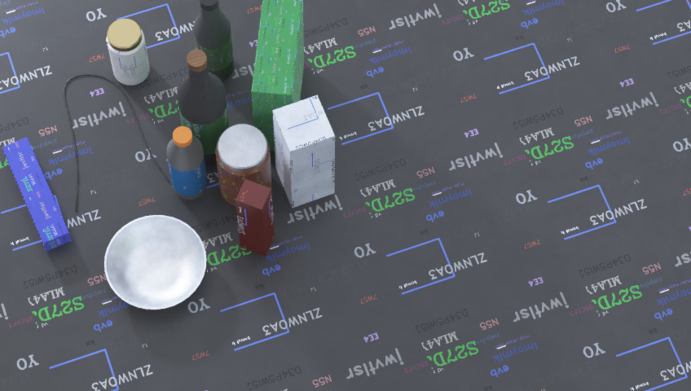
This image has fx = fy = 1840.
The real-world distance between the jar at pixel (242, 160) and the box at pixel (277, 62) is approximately 0.5 ft.
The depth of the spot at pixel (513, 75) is 10.2 ft.
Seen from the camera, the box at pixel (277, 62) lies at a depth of 9.4 ft.
